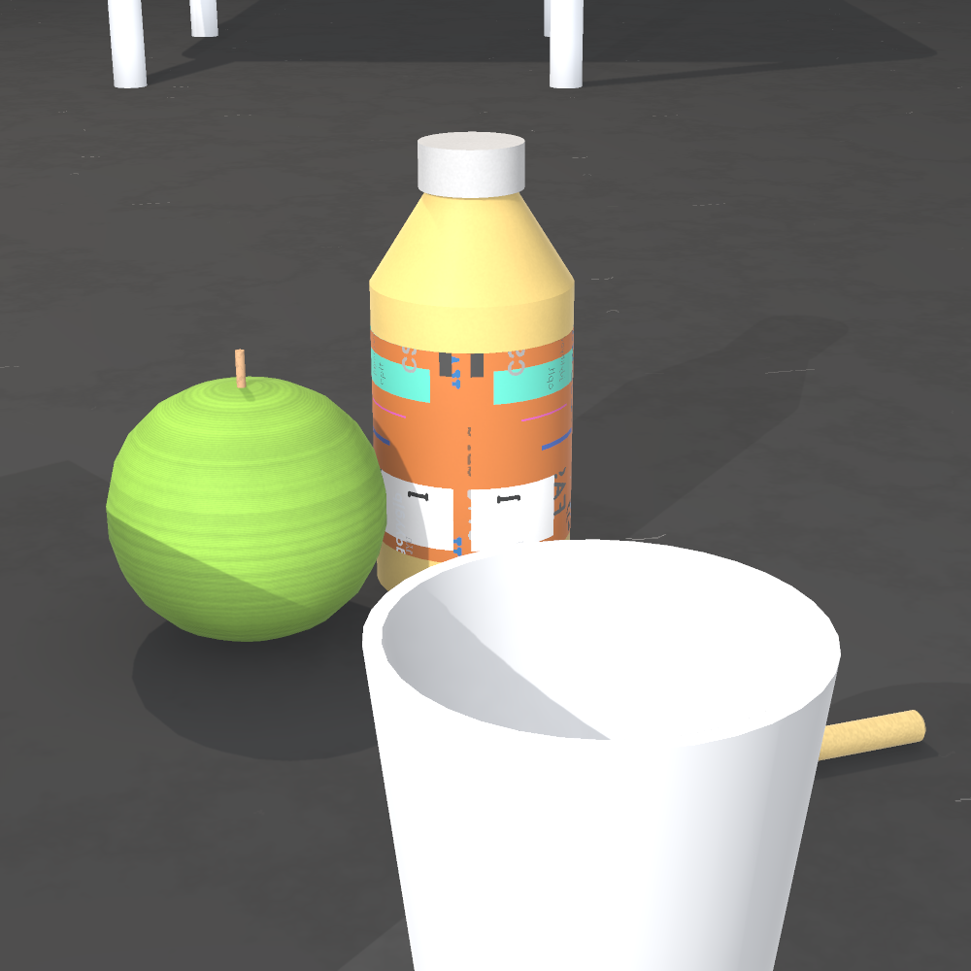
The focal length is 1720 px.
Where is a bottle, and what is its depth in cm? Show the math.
Location: (471, 363)
Endpoints: (371, 362), (573, 358)
Size in the image = √((573 − 371)² + (362 − 358)²) = 202 px
Real size ≈ 5.8 cm
Depth = focal length × real size / size in the image = 1720 × 5.8 / 202 = 49.4 cm
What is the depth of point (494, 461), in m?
0.483
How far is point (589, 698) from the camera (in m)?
0.307
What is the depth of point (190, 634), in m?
0.485
